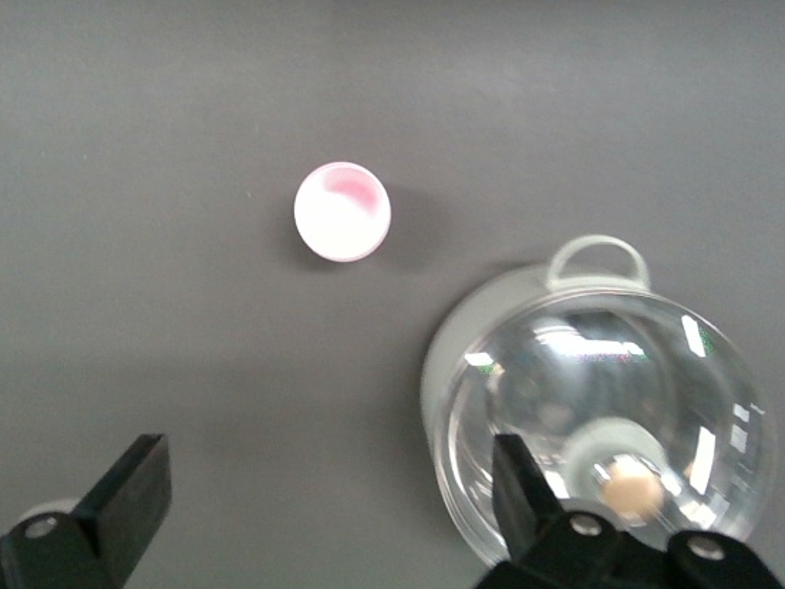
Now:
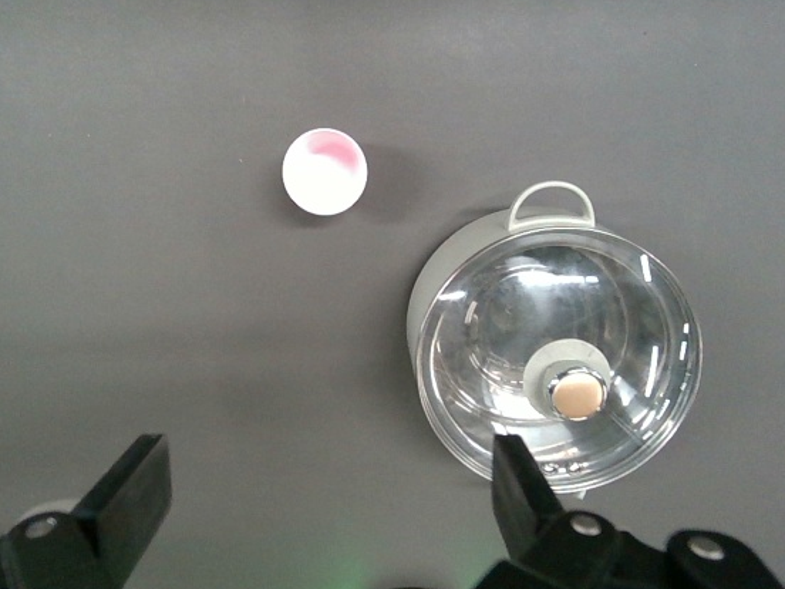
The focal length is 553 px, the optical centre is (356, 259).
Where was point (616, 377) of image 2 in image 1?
[666, 466]
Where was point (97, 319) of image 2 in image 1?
[77, 359]
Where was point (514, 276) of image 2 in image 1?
[544, 340]
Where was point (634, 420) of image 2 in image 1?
[690, 518]
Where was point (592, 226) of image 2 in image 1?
[646, 291]
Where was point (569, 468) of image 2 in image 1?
hidden
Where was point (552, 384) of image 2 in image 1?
[595, 471]
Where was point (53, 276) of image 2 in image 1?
[32, 308]
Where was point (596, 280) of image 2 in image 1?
[641, 351]
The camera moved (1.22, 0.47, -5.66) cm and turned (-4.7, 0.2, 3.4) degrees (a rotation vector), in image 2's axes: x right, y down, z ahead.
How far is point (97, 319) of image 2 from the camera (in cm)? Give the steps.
Match in image 1: (77, 359)
Lens distortion: small
With the camera's turn undone = (77, 359) rotated by (4.7, -0.2, -3.4) degrees = (83, 329)
Shift in x = 83 − 97 = -14 px
Pixels from centre = 83 − 356 = -273 px
Depth = (focal length × move right − pixels from centre × move ahead) / shift = (553 × 1.22 − (-273) × (-5.66)) / (-14) = (674.66 − 1545.18) / (-14) = -870.52 / (-14) = 62.2 cm
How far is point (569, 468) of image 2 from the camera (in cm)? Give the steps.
Match in image 1: hidden, so can't triangulate
Depth by eye ≈ 48.6 cm
